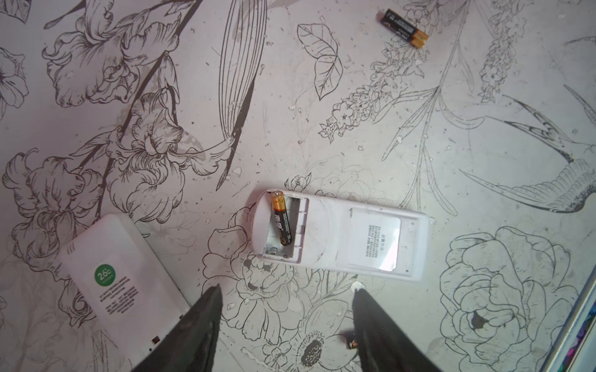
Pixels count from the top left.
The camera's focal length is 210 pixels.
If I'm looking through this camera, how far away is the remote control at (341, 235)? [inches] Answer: About 6.8 inches.
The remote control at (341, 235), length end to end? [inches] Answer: About 5.8 inches.
